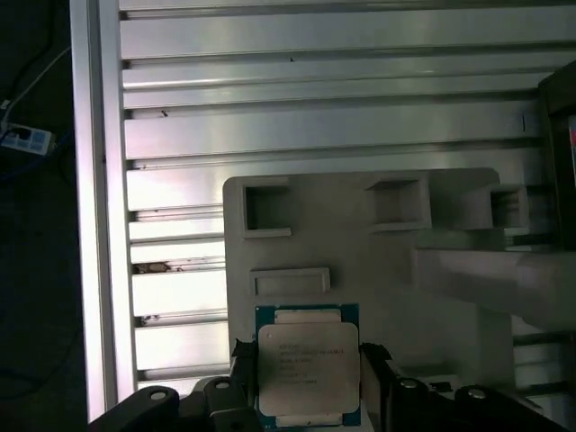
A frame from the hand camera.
(1) Estimate the camera's range to the point at (469, 113).
Solution: 28.6 cm.
(2) How far is the point at (342, 357) located from the point at (265, 158)?
Solution: 17.1 cm.
(3) Give me the depth of the point at (400, 122).
Solution: 28.3 cm.
